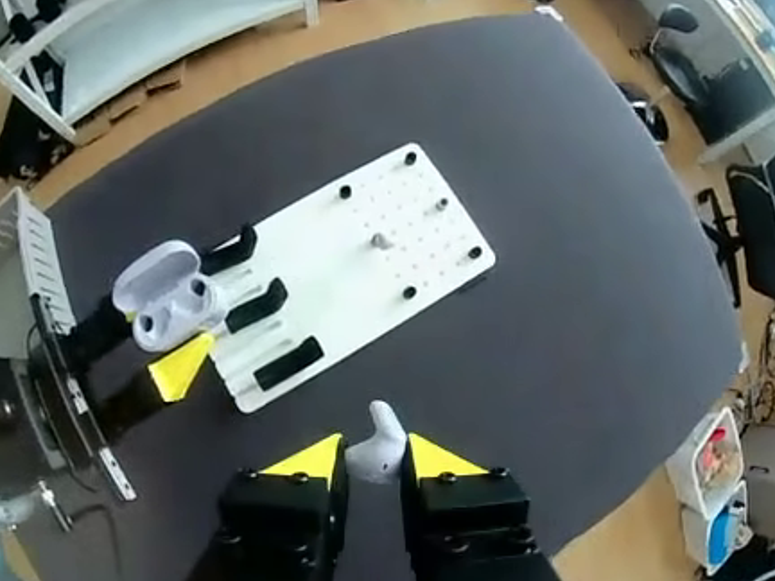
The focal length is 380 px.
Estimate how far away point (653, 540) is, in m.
1.073
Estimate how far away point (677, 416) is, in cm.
38.3
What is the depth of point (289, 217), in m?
0.367
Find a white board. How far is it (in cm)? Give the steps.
Location: (347, 278)
Endpoints: (290, 206), (372, 341)
Apparent size = √((372 - 290)² + (341 - 206)²) = 158 px
Physical size ≈ 15.9 cm
Depth = focal length × physical size / apparent size = 380 × 15.9 / 158 = 38.2 cm
